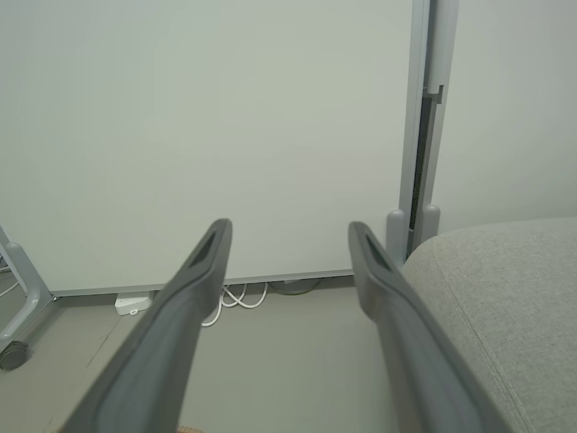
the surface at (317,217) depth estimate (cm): 68.2
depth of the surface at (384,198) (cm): 65.8
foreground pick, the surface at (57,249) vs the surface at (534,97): surface at (534,97)
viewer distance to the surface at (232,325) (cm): 74.4
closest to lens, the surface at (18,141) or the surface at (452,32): surface at (452,32)
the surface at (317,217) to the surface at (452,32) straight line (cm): 43.5
